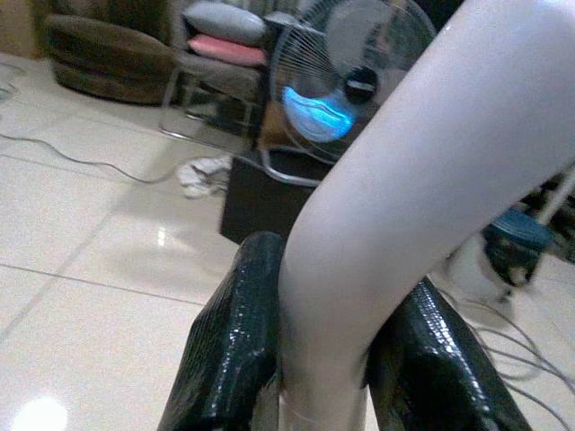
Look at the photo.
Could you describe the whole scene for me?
This is an indoor room with a shiny, pale tiled floor, seen from a gripper whose dark fingers are around a thick, curved white object. Behind it are a fan, a dark box-like object and a chair with cushions on it. Cables trail across the floor on both sides.
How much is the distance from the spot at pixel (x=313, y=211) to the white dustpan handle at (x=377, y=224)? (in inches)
0.5
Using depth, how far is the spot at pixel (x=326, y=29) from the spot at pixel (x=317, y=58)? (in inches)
2.7
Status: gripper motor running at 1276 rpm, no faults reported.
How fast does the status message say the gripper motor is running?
The gripper motor is running at 1276 rpm.
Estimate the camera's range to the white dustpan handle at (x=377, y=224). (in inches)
2.2
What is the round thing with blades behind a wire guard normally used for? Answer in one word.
Cooling
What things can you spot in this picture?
I can see a curved white object between dark gripper fingers, a fan, a chair with cushions, a brown rounded seat, a dark box-like object, a crumpled cloth and some cables on a tiled floor.
